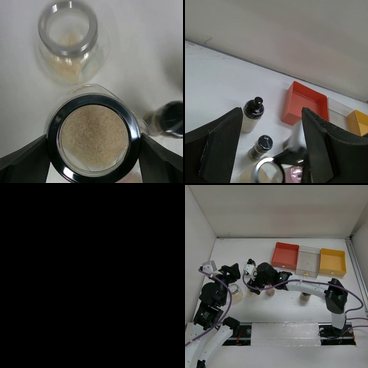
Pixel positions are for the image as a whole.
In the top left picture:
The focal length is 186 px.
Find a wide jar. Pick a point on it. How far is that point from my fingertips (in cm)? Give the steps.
Where the fingertips would meet: pixel (95, 137), depth ~ 14.9 cm
Wide jar: pixel (93, 136), depth ~ 13.6 cm
Forward = object depth - fingertip depth = 13.6 - 14.9 = -1.3 cm
Right of the fingertips ~ 0.0 cm
Down from the fingertips ~ -0.3 cm
Total distance = sqrt(forward**2 + right**2 + down**2) = sqrt((-1.3)**2 + 0.0**2 + (-0.3)**2) = 1.3 cm
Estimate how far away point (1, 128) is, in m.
0.296
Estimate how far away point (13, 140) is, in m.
0.294
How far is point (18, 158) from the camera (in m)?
0.095
